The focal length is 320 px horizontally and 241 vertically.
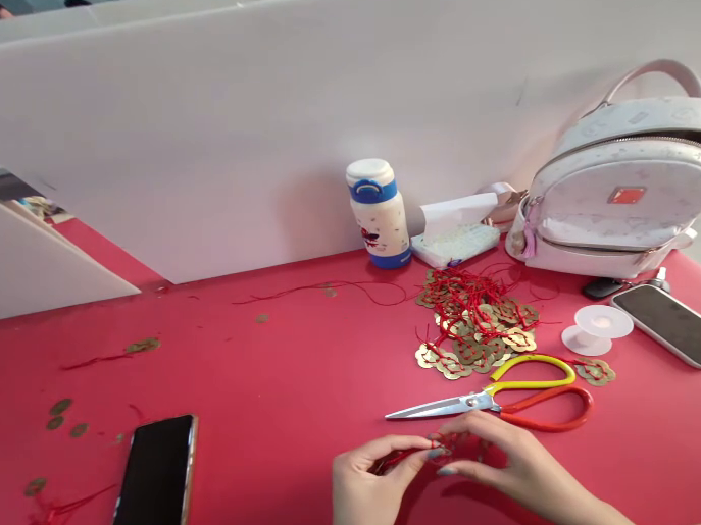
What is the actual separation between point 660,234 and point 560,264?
11.9 centimetres

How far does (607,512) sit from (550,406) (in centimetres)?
12.9

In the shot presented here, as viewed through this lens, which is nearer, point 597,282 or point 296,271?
point 597,282

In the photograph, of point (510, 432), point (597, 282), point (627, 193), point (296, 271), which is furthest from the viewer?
point (296, 271)

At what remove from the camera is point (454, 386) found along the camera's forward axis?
360 mm

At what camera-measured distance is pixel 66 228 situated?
985 millimetres

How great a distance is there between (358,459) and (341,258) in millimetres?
441

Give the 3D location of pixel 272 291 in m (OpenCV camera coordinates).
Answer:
(-0.133, 0.072, 0.592)

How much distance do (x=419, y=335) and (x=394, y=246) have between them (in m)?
0.19

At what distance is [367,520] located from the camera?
0.713ft

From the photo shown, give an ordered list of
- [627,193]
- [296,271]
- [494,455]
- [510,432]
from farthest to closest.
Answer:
[296,271], [627,193], [494,455], [510,432]

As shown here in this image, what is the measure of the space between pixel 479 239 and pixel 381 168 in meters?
0.22

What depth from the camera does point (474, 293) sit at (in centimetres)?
44.3

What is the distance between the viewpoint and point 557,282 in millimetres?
457

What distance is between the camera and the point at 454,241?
1.703 feet

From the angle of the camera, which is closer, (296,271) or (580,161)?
(580,161)

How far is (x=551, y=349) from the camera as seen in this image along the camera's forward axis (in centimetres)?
36.9

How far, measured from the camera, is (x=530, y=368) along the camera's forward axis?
1.150ft

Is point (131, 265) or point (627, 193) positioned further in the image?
point (131, 265)

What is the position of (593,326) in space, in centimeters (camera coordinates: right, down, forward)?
(28.2, 9.7, 32.7)

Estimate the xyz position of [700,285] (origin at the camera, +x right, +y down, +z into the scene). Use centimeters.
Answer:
(52.1, 3.9, 40.5)

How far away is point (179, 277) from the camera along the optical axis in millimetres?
657

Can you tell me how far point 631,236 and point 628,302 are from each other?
8.395 ft
